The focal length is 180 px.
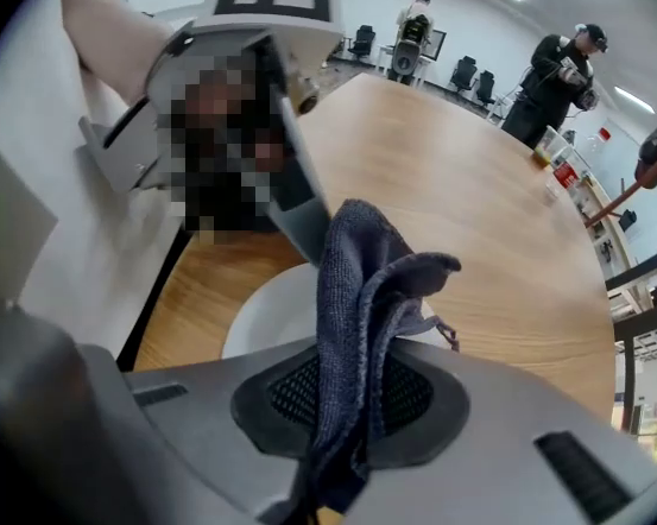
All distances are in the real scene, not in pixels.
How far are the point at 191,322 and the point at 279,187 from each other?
127 mm

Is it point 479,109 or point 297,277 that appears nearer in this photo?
point 297,277

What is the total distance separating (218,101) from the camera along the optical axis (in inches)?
2.35

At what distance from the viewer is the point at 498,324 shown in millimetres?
125

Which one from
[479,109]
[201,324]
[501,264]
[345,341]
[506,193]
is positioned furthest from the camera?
[479,109]

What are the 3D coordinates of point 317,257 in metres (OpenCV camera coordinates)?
(-0.007, -0.003, 0.112)

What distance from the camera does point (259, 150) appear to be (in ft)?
0.25

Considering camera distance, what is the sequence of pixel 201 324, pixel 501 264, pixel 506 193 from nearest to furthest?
pixel 201 324 → pixel 501 264 → pixel 506 193

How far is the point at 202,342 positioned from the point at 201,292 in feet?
0.13

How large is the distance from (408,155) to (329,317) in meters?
0.25

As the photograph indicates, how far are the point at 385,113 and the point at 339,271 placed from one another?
14.03 inches

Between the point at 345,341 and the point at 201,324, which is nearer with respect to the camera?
the point at 345,341

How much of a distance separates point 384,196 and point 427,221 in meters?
0.05

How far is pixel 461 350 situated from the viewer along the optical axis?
11.9 cm

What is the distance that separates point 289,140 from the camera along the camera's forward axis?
7.2 cm

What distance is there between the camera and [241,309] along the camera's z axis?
12.3cm

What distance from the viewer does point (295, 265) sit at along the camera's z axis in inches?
5.70

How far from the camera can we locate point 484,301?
134mm

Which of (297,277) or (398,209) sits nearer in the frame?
(297,277)

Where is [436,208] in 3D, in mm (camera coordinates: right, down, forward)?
(122, -61, 175)

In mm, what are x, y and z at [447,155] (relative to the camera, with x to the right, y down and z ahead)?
(191, -175, 224)

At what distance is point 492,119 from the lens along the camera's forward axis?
2331 mm

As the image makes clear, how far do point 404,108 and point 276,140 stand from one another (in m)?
0.40
